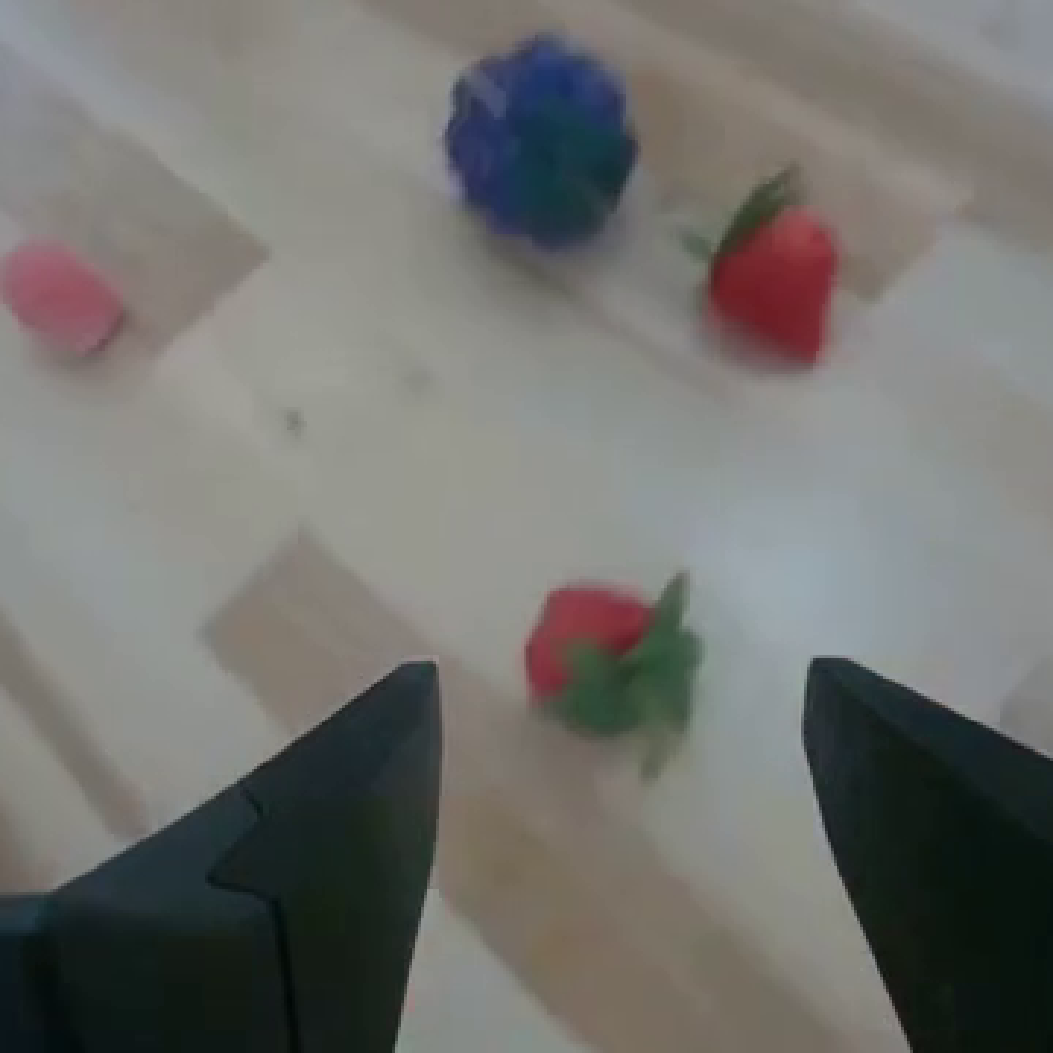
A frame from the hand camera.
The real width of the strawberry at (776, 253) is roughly 1 inch.
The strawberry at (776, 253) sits 9 inches from the camera.
